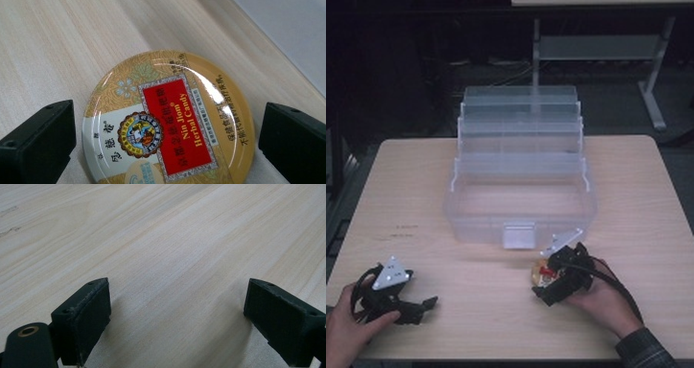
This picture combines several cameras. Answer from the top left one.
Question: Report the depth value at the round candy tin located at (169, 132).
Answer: 85 millimetres.

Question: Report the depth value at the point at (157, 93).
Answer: 90 millimetres.

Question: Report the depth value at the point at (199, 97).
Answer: 91 millimetres.

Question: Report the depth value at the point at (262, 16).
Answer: 134 millimetres.

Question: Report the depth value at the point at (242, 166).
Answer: 83 millimetres.

